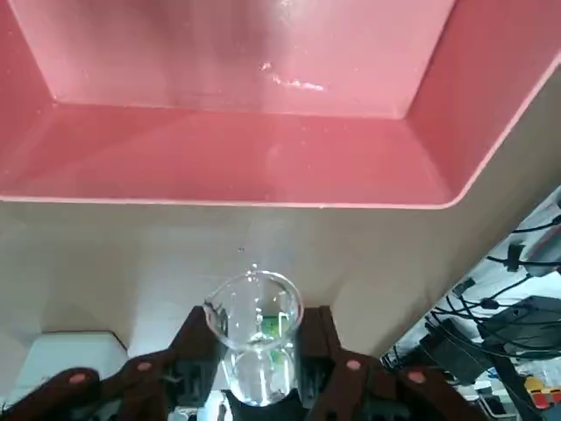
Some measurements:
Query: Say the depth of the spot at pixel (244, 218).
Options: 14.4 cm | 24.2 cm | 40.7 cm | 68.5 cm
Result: 40.7 cm
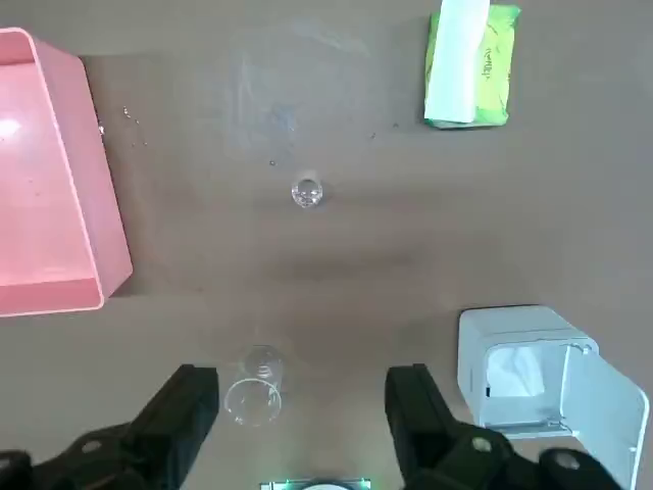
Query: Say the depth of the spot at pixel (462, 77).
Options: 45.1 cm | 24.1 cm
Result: 45.1 cm
